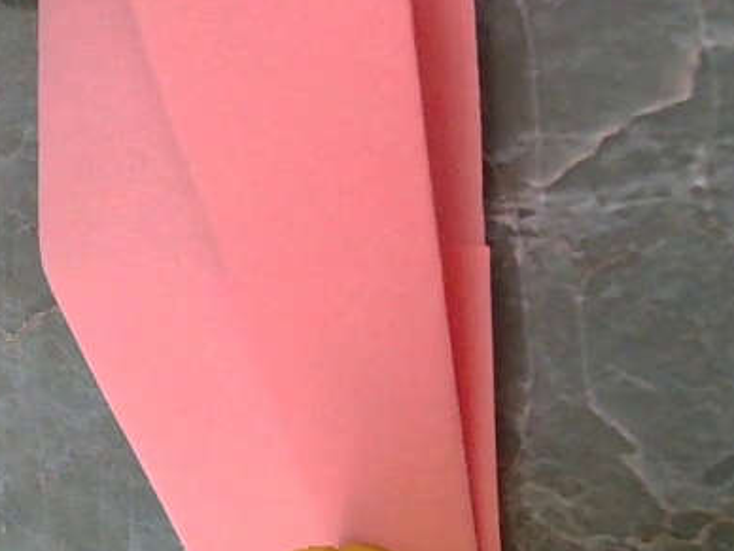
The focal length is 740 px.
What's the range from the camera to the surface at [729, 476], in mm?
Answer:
~65 mm
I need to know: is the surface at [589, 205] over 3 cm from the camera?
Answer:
yes
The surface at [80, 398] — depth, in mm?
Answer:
~139 mm
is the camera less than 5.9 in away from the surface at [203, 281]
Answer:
yes
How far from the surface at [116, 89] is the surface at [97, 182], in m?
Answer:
~0.016 m
